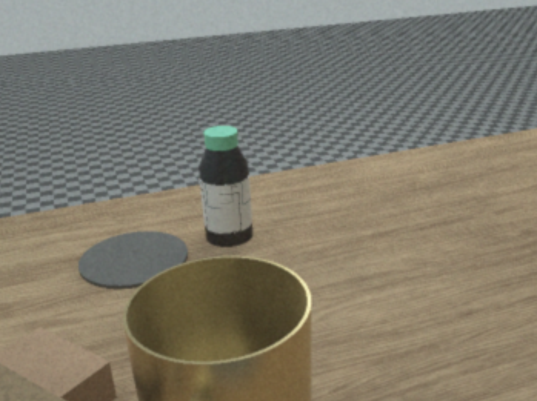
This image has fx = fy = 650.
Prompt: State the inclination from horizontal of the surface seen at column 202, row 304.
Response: 89 deg

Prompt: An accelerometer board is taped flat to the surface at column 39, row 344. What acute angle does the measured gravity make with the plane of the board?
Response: 90 deg

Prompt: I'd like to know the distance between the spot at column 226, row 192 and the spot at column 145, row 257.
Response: 9.5 centimetres

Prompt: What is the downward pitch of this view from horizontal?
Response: 25 deg

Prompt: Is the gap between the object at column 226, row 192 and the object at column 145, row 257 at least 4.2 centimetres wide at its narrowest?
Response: no

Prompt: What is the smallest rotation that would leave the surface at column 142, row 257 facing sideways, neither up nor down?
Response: 90 deg

